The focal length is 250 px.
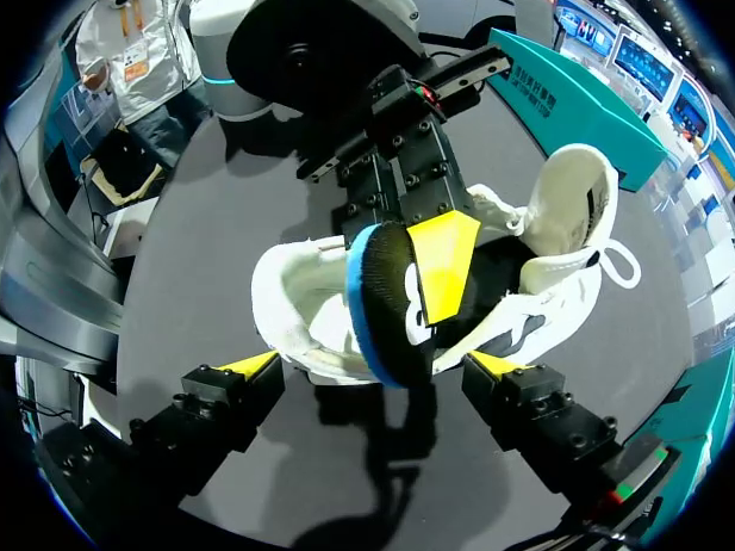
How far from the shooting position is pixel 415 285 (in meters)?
0.091

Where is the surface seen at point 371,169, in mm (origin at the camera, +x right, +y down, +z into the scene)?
(1, -48, 109)

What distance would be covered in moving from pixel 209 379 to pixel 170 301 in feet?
0.728

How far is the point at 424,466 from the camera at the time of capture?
0.157 meters

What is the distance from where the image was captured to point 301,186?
0.879ft

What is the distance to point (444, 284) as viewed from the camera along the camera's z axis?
0.283ft

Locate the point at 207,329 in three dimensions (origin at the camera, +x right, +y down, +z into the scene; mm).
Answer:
(-153, 53, 203)

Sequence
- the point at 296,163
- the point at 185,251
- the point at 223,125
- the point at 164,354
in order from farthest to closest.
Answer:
the point at 223,125
the point at 296,163
the point at 185,251
the point at 164,354

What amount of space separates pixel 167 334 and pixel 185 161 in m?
0.287

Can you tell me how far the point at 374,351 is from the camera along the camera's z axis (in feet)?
0.253

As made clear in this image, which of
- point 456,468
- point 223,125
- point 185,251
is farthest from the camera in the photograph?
point 223,125

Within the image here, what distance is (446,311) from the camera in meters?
0.090

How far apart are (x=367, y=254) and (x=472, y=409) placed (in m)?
0.176

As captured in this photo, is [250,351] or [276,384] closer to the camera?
[276,384]

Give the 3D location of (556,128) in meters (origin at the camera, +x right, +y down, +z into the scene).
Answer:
(0.286, -0.219, 0.252)

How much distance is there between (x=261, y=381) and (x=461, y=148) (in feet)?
1.119

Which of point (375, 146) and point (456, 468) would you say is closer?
point (375, 146)

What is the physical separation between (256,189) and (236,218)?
4.5 centimetres

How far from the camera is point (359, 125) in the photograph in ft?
0.347

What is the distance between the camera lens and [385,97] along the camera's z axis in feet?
0.290

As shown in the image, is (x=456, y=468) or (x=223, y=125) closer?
(x=456, y=468)

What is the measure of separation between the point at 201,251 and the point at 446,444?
0.999ft

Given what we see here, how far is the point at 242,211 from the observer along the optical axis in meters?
0.257
